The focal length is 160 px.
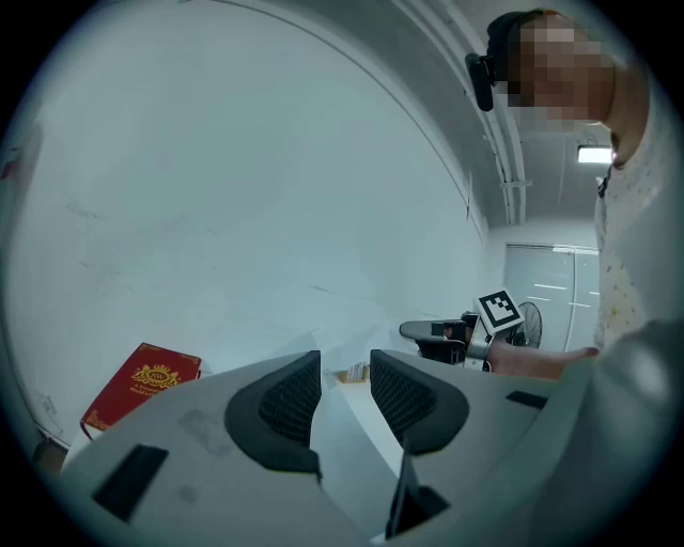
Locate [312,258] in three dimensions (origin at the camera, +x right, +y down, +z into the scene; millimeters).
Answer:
(-94, -42, 470)

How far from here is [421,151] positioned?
76.6cm

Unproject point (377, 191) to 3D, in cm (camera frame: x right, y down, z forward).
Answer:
(13.3, -31.9, 59.2)

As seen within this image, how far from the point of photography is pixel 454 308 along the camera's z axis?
4.008ft

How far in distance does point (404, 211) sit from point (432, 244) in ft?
1.040

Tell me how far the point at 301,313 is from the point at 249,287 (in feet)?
0.550

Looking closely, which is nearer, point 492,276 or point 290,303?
point 290,303

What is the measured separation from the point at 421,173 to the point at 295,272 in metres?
0.860

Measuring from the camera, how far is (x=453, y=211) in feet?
3.446

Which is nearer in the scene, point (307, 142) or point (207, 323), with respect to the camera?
point (207, 323)

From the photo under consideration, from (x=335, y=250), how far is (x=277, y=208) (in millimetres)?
213

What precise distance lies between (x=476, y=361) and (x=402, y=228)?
624mm

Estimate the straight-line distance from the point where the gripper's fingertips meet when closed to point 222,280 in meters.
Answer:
0.381

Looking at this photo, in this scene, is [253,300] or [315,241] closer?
[253,300]

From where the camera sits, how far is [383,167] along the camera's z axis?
59.9 centimetres

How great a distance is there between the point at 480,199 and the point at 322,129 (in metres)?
2.250

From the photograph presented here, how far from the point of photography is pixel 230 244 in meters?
0.341

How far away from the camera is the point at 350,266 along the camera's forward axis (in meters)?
0.549

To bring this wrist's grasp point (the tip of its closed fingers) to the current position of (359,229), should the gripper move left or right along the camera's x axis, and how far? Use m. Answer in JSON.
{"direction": "right", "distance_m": 0.047}

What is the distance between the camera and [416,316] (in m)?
0.831

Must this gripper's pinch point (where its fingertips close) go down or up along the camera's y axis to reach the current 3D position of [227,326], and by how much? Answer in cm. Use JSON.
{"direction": "down", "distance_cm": 8.5}

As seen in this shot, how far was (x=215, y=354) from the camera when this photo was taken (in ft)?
1.077

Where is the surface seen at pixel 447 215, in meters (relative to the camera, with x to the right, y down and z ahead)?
(0.720, -0.399, 0.981)

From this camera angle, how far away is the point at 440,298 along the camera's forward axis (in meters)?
1.009

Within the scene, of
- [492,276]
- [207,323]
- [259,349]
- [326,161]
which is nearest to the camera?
[207,323]

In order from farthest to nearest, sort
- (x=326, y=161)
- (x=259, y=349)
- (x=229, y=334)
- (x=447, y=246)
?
(x=447, y=246) > (x=326, y=161) > (x=259, y=349) > (x=229, y=334)

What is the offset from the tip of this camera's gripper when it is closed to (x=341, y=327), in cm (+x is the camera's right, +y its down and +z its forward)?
(-1.8, 14.2, 44.0)
